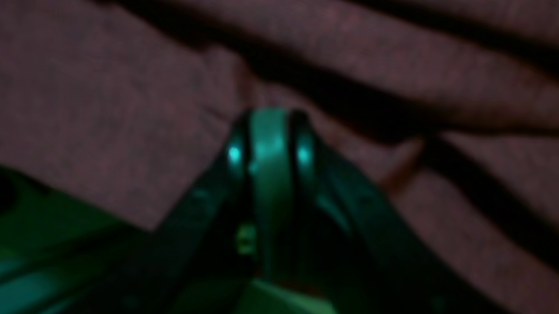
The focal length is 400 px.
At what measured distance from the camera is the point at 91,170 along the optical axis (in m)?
0.13

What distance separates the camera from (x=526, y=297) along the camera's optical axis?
0.11 meters

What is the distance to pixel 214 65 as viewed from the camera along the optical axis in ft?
0.41

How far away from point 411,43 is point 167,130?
0.248ft

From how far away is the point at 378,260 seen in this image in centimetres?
6.5

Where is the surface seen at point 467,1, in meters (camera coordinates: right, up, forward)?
(0.049, 0.040, 0.105)

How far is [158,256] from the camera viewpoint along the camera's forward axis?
67mm

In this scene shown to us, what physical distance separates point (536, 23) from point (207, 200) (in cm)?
9.3

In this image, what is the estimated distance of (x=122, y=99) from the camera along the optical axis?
0.13m

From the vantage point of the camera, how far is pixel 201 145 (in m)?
0.12

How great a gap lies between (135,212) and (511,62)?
116 millimetres

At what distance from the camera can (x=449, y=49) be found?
4.32 inches

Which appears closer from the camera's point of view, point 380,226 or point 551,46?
point 380,226

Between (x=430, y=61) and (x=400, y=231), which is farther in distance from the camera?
(x=430, y=61)

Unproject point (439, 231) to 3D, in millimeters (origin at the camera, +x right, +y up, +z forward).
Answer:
(46, -21, 115)

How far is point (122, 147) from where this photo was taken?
0.418ft

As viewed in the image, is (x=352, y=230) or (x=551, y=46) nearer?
(x=352, y=230)

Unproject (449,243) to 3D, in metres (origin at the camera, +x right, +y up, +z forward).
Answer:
(0.049, -0.025, 0.114)

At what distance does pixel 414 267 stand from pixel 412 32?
0.07m

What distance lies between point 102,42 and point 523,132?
0.13 metres
